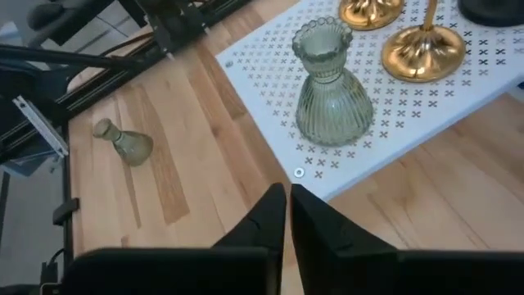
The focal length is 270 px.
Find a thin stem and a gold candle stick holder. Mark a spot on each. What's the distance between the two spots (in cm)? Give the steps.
Thin stem: at (426, 23), depth ~ 21.5 cm
Gold candle stick holder: at (424, 50), depth ~ 22.7 cm
Offset in the image plane ~ 1.8 cm
Depth offset = 22.7 - 21.5 = 1.2 cm
Total distance = sqrt(offset in the image plane**2 + depth offset**2) = sqrt(1.8**2 + 1.2**2) = 2.2 cm
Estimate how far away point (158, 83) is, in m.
0.610
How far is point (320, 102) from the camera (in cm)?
20.7
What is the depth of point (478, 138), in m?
0.343
